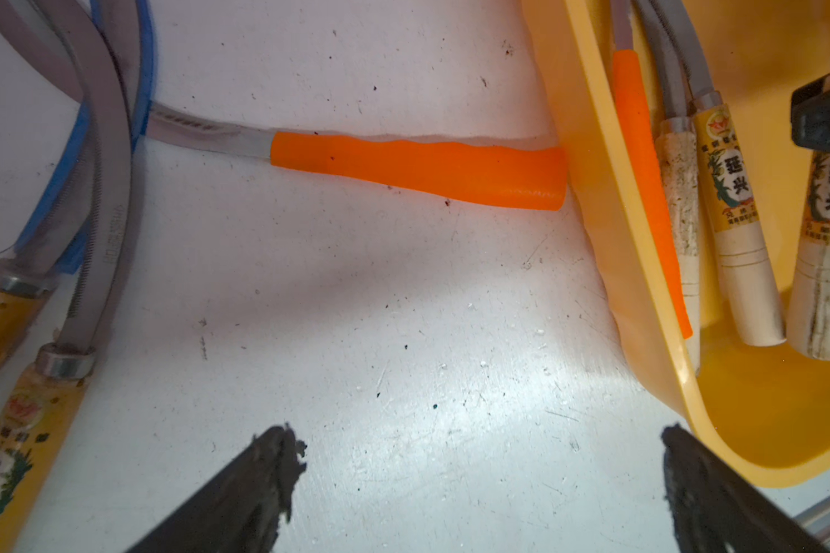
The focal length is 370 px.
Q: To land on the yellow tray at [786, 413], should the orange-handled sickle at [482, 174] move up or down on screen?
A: down
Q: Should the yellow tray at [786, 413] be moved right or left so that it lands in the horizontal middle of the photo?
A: left
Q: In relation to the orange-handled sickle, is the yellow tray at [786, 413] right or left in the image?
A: right
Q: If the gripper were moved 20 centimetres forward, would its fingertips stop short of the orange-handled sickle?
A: No
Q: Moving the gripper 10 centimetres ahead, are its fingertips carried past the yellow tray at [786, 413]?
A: Yes
